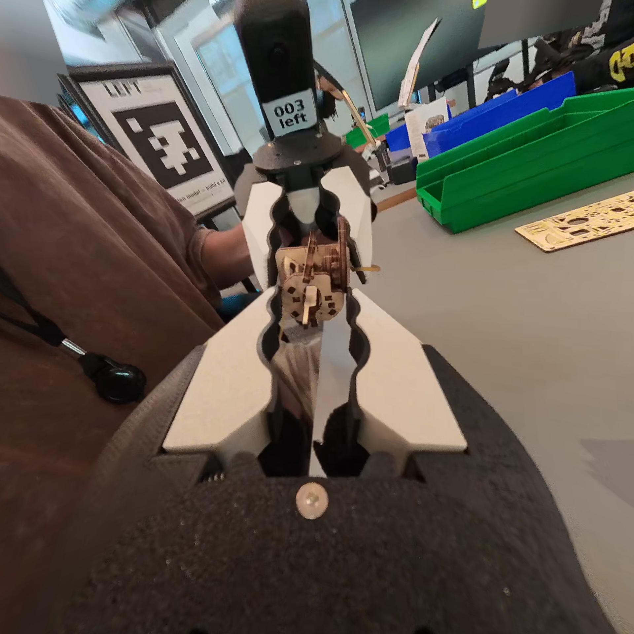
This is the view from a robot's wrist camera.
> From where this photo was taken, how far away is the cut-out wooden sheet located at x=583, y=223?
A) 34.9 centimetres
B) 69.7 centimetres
A
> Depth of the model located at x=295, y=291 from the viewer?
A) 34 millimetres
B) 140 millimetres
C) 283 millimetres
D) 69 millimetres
B
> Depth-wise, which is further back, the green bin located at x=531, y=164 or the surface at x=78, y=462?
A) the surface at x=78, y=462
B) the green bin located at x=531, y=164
B
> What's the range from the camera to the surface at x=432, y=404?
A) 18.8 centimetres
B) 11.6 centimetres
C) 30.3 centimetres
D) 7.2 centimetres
D
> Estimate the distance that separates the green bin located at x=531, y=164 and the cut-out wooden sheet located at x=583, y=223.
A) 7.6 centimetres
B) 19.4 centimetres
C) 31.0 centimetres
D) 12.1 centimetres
D
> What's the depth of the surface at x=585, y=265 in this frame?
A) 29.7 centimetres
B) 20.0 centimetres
A
